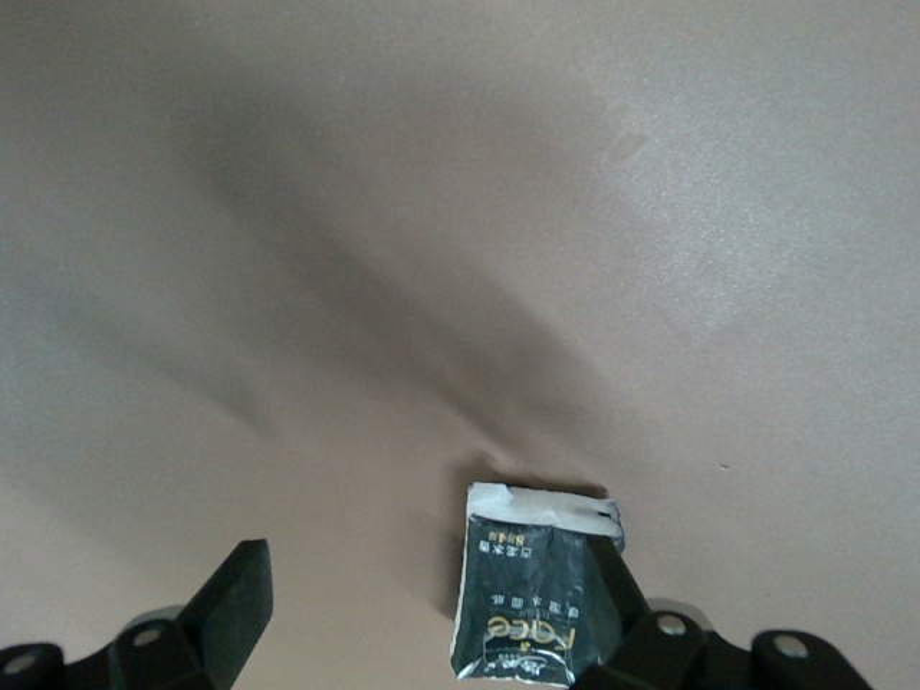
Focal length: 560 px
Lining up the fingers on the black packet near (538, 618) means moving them four centimetres right and four centimetres down.
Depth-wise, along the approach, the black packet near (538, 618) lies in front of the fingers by two centimetres.
